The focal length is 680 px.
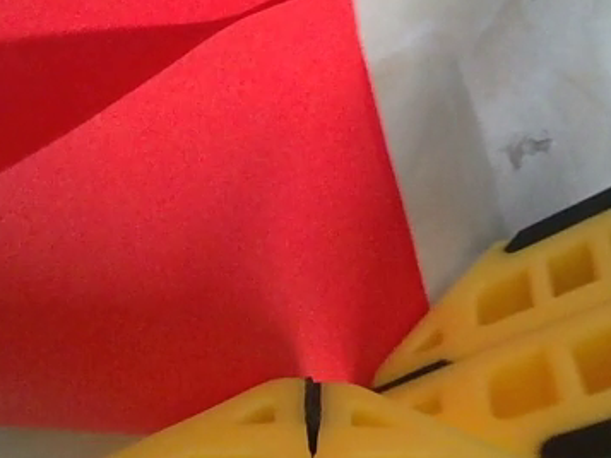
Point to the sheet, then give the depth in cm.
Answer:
(64, 134), 7.6 cm

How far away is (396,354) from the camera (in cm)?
11.8

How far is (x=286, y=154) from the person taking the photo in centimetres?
9.6

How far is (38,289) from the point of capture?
0.077 m

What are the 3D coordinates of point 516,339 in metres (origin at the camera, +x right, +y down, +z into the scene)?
(0.032, 0.016, 0.102)

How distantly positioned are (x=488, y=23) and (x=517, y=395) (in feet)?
0.222

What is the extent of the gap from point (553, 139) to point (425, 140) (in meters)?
0.043

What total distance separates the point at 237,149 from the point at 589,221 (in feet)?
0.203

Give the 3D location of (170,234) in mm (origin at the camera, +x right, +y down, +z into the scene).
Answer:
(-17, 1, 86)

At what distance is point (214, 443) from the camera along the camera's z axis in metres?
0.075

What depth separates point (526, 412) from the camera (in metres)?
0.099

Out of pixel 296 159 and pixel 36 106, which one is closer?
pixel 36 106

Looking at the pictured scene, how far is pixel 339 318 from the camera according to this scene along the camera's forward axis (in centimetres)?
10.9

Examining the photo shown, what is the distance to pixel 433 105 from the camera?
0.117 metres

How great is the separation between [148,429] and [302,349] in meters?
0.026

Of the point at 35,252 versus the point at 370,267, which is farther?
the point at 370,267

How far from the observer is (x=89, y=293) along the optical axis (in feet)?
0.266
